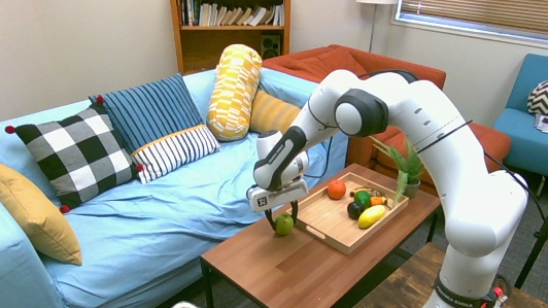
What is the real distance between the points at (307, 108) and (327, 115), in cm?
6.4
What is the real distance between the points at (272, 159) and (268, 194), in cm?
24.1
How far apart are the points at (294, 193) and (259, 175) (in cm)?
23.1
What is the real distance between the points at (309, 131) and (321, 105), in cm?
7.7
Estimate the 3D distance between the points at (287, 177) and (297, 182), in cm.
16.5
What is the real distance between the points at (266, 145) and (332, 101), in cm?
33.5
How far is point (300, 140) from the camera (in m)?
1.030
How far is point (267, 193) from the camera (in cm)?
133.3
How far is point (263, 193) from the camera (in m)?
1.328
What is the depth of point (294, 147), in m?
1.049
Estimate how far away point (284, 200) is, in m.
1.367
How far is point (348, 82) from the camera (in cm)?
92.4
